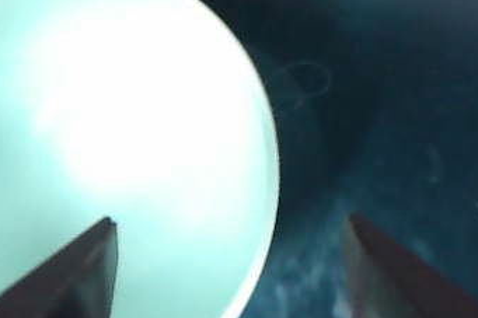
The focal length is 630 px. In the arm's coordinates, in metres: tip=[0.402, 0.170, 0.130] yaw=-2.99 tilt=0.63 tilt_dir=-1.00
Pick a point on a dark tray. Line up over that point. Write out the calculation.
Dark tray: pixel (450, 69)
Where the gripper would land: (273, 230)
Offset right in the image ≈ 0.048 m
Offset up in the image ≈ 0.051 m
Image right, in the arm's axes = (cos(yaw), sin(yaw)) = (cos(-2.99), sin(-2.99)) = (-0.989, -0.151)
Image up, in the arm's axes = (-sin(yaw), cos(yaw)) = (0.151, -0.989)
Move = offset right × image right + offset up × image up = 0.048 × (-0.989, -0.151) + 0.051 × (0.151, -0.989) = (-0.040, -0.058) m
Target = tip + move = (0.402, 0.170) + (-0.040, -0.058) = (0.362, 0.112) m
Distance to move = √((-0.040)² + (-0.058)²) = 0.070 m
Already lined up (within 0.02 m)? 0.070 ≥ 0.02, so no
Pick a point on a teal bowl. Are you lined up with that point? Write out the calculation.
Teal bowl: pixel (73, 93)
Where the gripper would land: (273, 230)
Offset right in the image ≈ -0.082 m
Offset up in the image ≈ 0.046 m
Image right, in the arm's axes = (cos(yaw), sin(yaw)) = (cos(-2.99), sin(-2.99)) = (-0.989, -0.151)
Image up, in the arm's axes = (-sin(yaw), cos(yaw)) = (0.151, -0.989)
Move = offset right × image right + offset up × image up = -0.082 × (-0.989, -0.151) + 0.046 × (0.151, -0.989) = (0.088, -0.033) m
Target = tip + move = (0.402, 0.170) + (0.088, -0.033) = (0.490, 0.137) m
Distance to move = √(0.088² + (-0.033)²) = 0.094 m
Lined up (within 0.02 m)? 0.094 ≥ 0.02, so no
